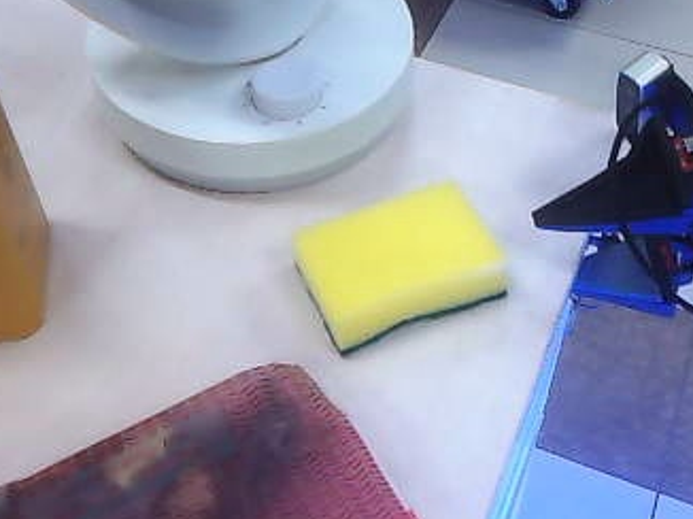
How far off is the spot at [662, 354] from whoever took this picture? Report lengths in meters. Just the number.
1.401
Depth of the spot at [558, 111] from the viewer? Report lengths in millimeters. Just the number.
634
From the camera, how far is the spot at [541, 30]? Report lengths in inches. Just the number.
74.7
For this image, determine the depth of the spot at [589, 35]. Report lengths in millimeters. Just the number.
1890
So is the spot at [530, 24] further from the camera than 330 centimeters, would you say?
no
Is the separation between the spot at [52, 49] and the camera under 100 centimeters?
yes
